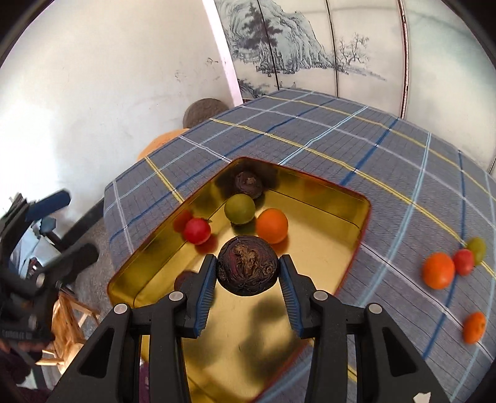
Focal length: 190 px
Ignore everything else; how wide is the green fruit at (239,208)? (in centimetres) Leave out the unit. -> 3.5
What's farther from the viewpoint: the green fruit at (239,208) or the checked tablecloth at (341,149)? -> checked tablecloth
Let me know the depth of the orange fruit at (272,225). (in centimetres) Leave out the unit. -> 18.9
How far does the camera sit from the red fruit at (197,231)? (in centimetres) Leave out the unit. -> 20.8
